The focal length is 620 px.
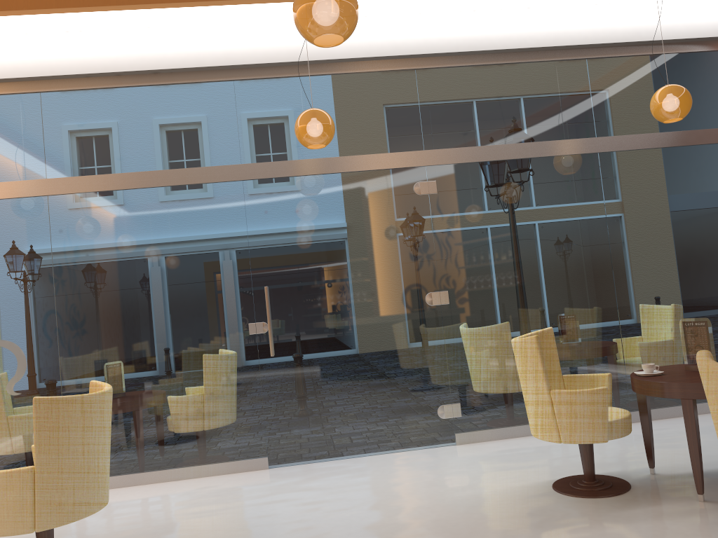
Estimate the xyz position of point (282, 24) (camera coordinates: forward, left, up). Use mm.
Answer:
(5485, 671, 2162)

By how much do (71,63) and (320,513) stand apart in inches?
165

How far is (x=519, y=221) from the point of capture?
18.6ft

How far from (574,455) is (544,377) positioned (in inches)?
52.3

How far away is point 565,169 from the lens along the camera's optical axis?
574 centimetres

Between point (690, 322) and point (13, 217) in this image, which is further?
point (13, 217)

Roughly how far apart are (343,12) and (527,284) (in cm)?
358

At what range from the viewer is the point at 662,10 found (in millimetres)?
5854

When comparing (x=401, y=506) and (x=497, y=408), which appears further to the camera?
(x=497, y=408)

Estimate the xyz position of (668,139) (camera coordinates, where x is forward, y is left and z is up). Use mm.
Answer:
(5853, -2914, 1224)

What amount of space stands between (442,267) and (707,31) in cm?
341

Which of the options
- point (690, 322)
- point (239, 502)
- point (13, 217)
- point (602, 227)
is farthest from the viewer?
point (602, 227)

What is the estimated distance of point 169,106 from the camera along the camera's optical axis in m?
5.43

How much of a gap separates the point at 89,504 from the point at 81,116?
3.43 metres

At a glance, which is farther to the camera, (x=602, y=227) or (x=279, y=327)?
(x=602, y=227)

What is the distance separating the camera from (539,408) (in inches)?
152

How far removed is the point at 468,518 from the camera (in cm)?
364

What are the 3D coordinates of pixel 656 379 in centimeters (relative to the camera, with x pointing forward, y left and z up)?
(379, -181, -67)

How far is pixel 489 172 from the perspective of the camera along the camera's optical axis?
5.67 metres

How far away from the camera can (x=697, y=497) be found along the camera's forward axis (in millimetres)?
3625

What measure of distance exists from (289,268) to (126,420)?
6.11 ft

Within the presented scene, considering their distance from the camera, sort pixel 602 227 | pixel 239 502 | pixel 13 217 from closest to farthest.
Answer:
pixel 239 502 → pixel 13 217 → pixel 602 227

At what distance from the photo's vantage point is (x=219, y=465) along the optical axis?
5251 millimetres
